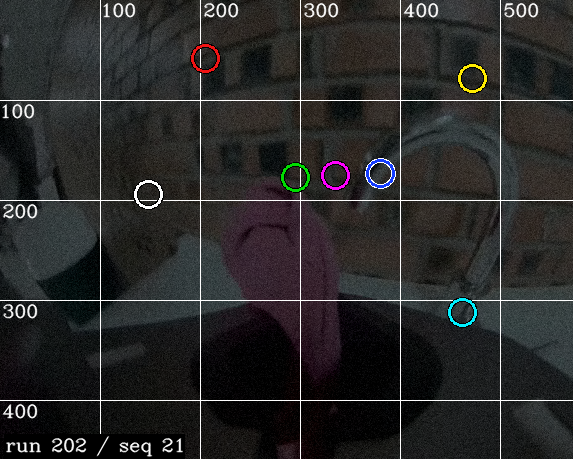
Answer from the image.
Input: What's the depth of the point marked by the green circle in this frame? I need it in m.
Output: 0.241
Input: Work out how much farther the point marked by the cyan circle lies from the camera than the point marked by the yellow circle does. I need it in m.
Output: 0.049
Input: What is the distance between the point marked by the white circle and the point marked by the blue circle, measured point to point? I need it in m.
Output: 0.545
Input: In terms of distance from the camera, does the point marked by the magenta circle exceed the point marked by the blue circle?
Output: Yep
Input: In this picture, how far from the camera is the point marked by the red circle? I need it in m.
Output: 0.215
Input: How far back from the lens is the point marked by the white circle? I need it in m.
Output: 0.453
